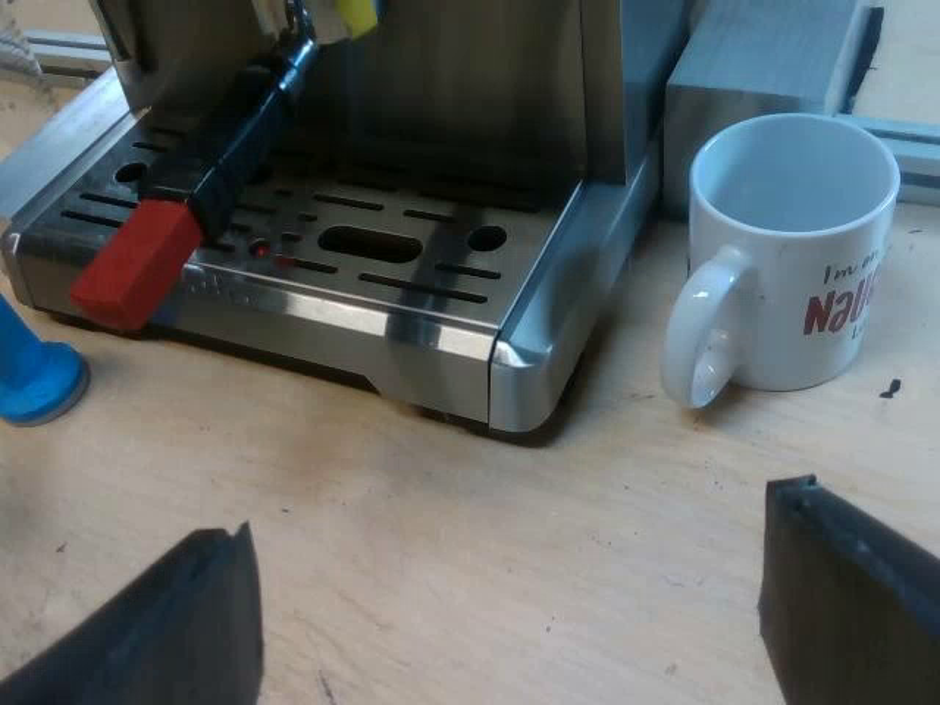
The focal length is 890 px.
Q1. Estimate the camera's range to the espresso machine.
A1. 39.8 centimetres

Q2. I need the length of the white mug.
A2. 12.3 centimetres

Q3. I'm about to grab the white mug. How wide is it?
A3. 7.7 centimetres

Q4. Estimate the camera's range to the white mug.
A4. 35.1 centimetres

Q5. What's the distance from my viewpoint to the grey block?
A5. 45.3 centimetres

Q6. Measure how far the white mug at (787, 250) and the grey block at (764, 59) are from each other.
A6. 15.1 centimetres

